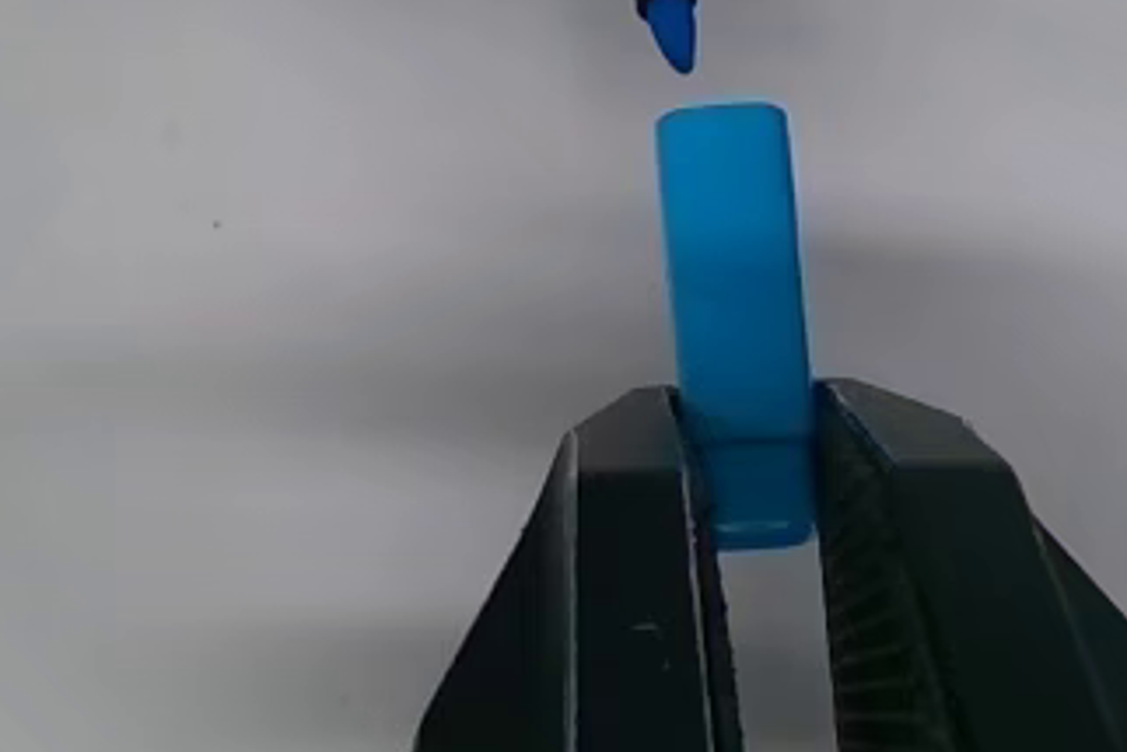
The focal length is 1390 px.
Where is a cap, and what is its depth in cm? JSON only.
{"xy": [733, 316], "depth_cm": 9.9}
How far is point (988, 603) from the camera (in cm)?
6.9
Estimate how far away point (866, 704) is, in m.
0.079
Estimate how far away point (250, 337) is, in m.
0.176
